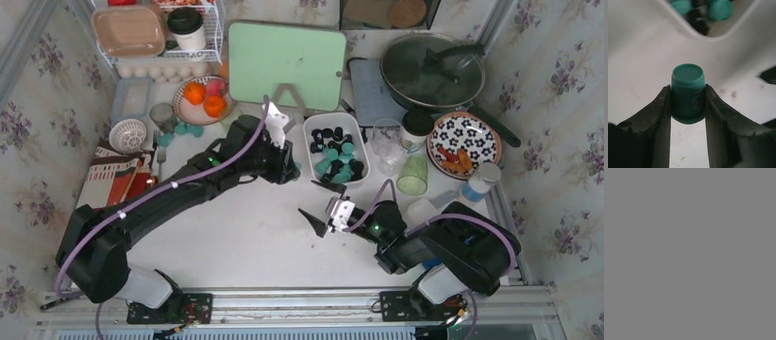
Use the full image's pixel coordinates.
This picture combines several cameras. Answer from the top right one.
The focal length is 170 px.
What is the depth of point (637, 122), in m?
0.07
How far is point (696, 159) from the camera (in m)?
0.30
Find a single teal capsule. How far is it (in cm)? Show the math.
Location: (687, 91)
Edges: (688, 63), (688, 124)
Apparent size = 124 - 63 = 61 px
True size ≈ 4.7 cm
Distance from the camera = focal length · true size / apparent size = 170 · 4.7 / 61 = 13.1 cm
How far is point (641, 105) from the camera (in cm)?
28.0
